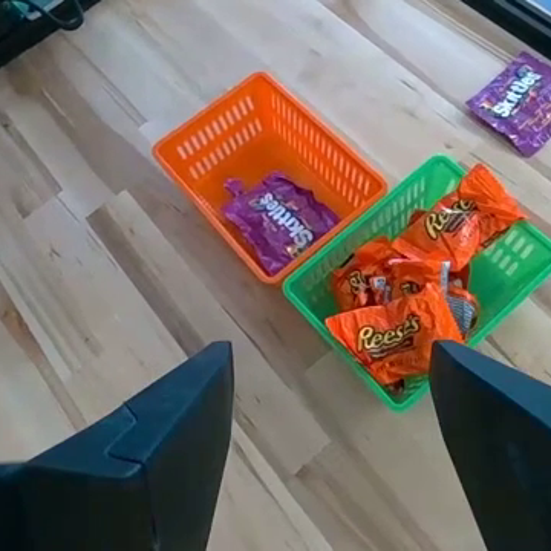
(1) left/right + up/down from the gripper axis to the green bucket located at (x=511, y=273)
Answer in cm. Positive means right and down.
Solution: (14.7, 6.9)
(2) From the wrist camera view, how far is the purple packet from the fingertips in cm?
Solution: 29.1
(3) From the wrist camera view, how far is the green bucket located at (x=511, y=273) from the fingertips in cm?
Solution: 29.6
